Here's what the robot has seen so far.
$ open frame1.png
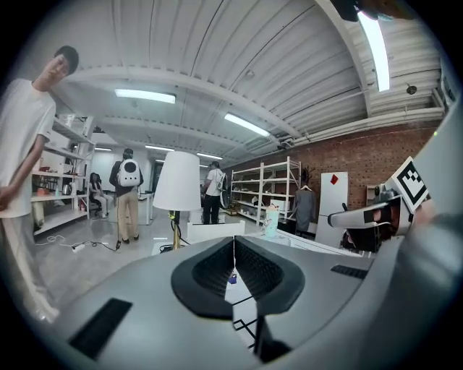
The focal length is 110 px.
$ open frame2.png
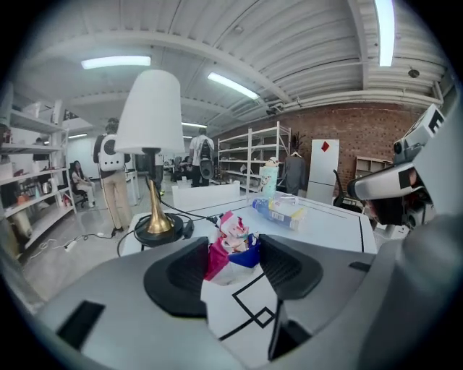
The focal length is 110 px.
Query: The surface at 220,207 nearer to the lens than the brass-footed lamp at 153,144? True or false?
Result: False
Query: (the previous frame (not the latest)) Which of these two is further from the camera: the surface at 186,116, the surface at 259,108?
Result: surface at 186,116
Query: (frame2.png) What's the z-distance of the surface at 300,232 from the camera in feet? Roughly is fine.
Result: 1
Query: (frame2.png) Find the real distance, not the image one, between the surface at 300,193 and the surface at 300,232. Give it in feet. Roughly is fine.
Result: 9
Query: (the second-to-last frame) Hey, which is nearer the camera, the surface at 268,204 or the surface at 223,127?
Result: surface at 223,127
